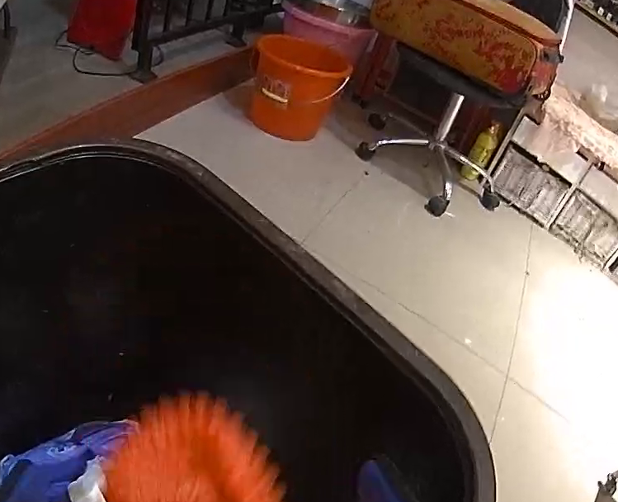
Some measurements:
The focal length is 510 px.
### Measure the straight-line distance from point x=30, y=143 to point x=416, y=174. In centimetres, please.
116.2cm.

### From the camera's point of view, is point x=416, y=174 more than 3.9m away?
No.

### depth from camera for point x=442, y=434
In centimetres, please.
21.1cm.

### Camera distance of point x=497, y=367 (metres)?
1.130m.

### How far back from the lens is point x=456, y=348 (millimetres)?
1126mm.

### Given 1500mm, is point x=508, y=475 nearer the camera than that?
Yes.

